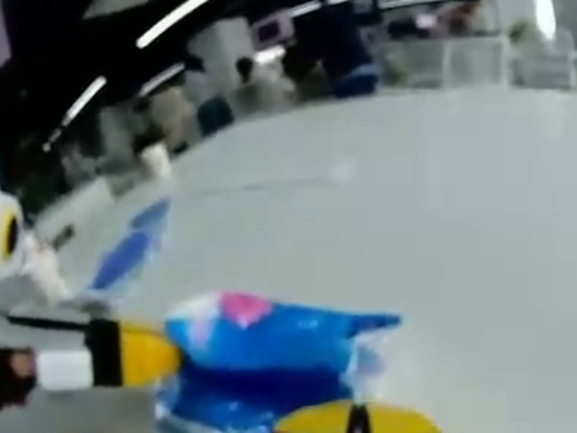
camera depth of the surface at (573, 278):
0.139 metres.
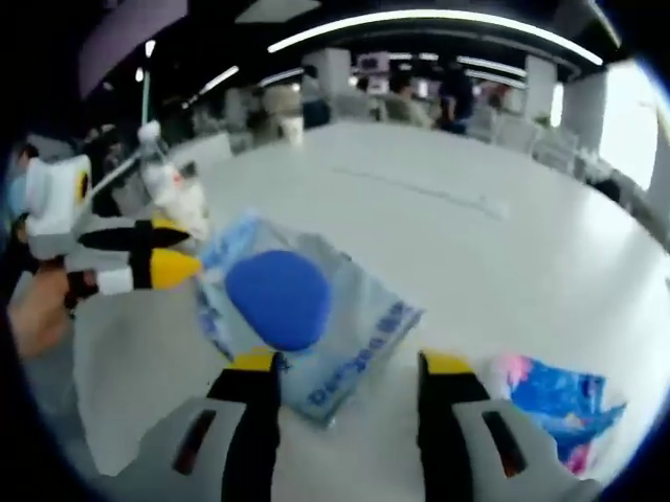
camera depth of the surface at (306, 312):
0.152 metres.
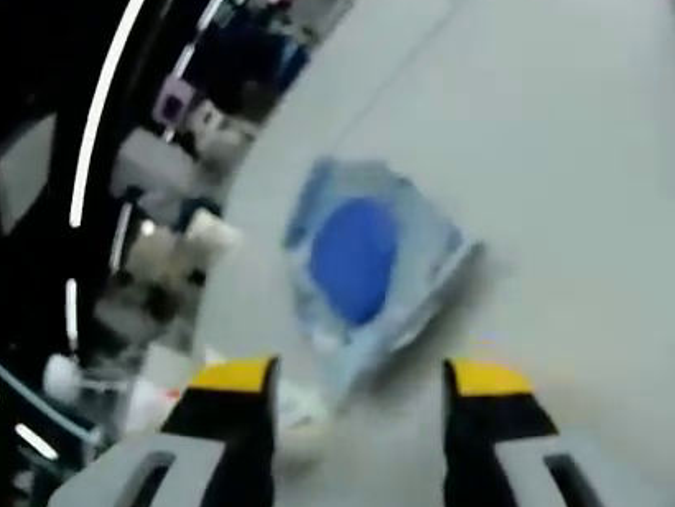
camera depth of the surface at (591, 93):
0.119 metres.
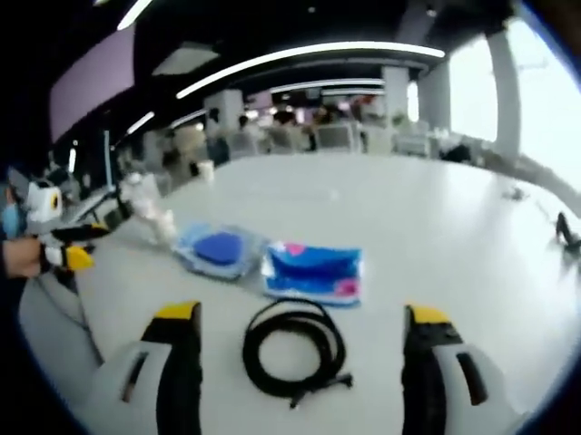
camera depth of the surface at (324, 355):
0.162 metres.
